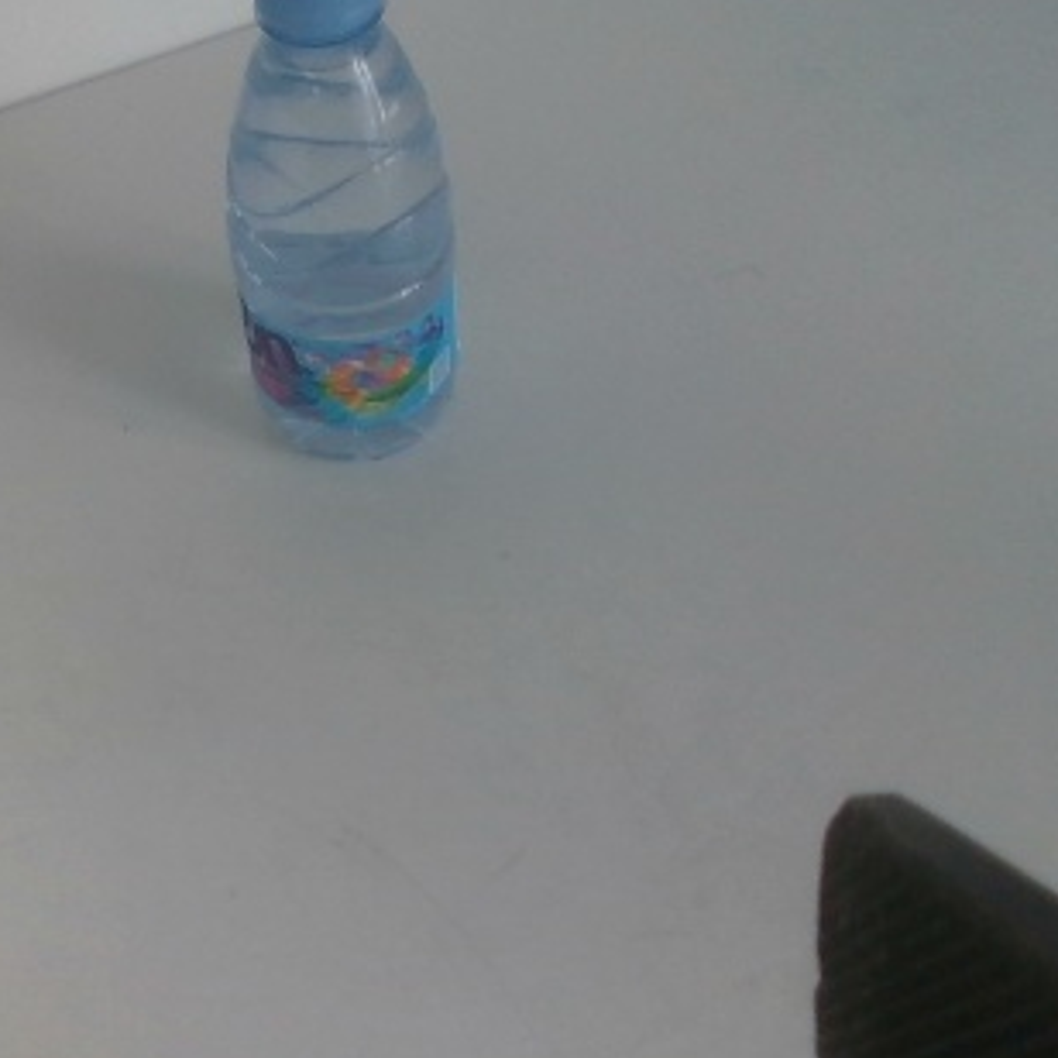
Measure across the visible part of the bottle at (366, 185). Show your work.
Physical size ≈ 6.0 cm
Edges: (229, 198), (444, 178)
Apparent size = √((444 - 229)² + (198 - 178)²) = 216 px
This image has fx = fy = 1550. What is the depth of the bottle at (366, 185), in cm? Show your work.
Depth = focal length · physical size / apparent size = 1550 · 6.0 / 216 = 43.1 cm
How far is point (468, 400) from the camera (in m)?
0.51
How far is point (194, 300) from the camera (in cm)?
54.6
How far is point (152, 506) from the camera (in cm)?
49.2
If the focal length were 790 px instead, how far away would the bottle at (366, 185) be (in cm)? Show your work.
Depth = focal length · physical size / apparent size = 790 · 6.0 / 216 = 21.9 cm
